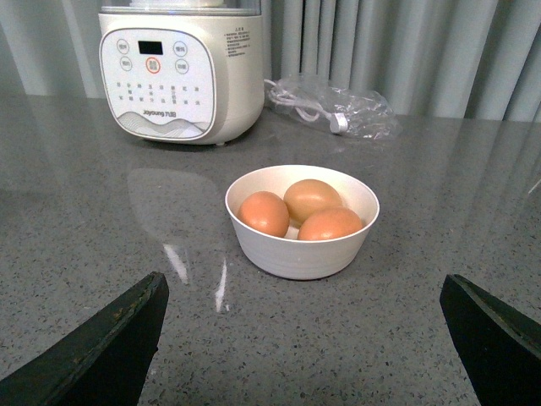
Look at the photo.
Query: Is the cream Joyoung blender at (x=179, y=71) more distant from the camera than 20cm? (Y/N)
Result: Y
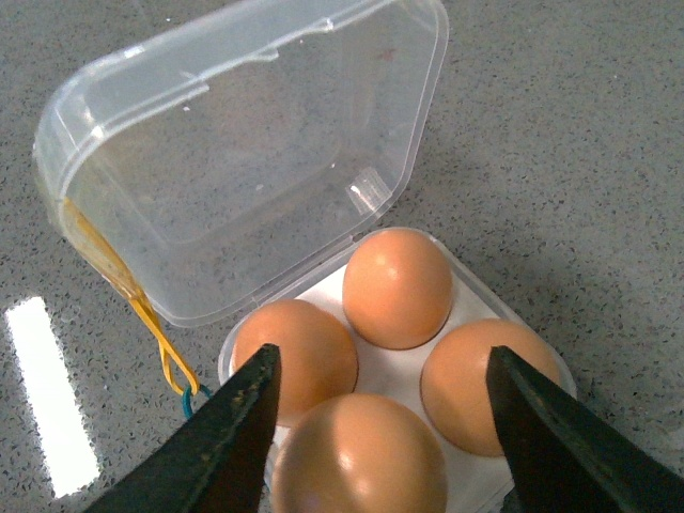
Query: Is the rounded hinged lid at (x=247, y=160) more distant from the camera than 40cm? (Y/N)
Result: N
